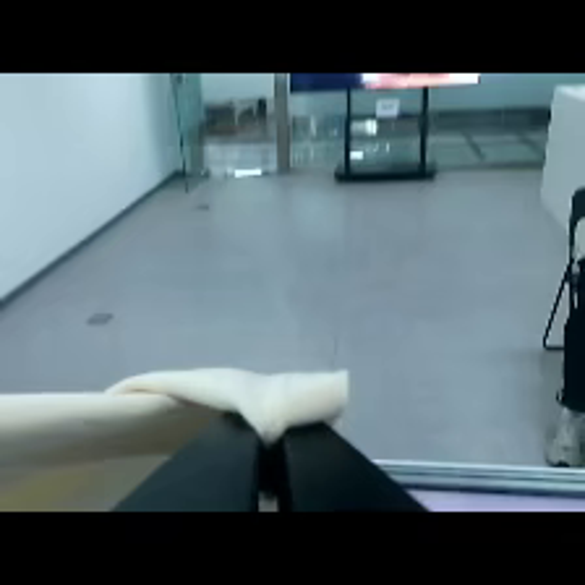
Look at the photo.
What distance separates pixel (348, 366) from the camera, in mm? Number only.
1862
